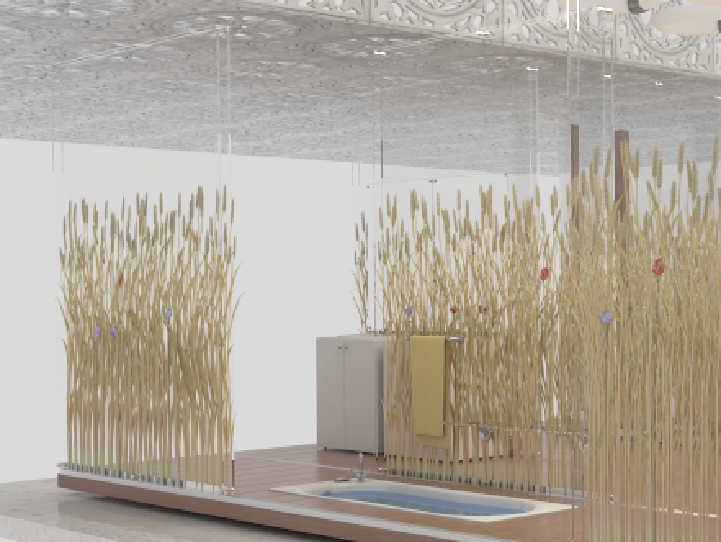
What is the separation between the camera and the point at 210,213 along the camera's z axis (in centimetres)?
808

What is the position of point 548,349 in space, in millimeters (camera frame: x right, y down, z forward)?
(1022, 427, 7876)

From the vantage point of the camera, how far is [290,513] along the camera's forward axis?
758cm

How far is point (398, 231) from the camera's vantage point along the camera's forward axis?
8.77 meters

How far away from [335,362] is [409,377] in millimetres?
1622

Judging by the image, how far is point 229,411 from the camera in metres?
8.02

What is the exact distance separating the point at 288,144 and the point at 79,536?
29.8ft

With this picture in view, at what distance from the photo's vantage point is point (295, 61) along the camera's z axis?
34.6ft

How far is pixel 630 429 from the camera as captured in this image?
5910 millimetres

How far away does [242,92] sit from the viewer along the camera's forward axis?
39.7 ft

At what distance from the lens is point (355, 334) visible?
1058cm

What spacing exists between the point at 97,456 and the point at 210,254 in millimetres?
1717

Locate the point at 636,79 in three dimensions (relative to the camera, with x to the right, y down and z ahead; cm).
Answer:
(112, -77, 590)

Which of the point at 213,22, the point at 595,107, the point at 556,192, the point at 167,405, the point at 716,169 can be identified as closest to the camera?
the point at 716,169

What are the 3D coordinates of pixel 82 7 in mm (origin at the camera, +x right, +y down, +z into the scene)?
(-1617, -1530, 8462)

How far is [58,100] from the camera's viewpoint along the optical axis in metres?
9.32

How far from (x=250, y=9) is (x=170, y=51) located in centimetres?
57

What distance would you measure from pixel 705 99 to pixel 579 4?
2.55 feet

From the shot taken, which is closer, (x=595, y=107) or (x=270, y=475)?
(x=595, y=107)

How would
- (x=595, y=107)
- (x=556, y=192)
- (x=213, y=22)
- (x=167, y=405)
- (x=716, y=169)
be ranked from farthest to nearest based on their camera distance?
(x=213, y=22), (x=167, y=405), (x=556, y=192), (x=595, y=107), (x=716, y=169)

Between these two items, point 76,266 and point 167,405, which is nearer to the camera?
point 167,405

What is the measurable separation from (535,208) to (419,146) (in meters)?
1.00

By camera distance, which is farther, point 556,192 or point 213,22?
point 213,22
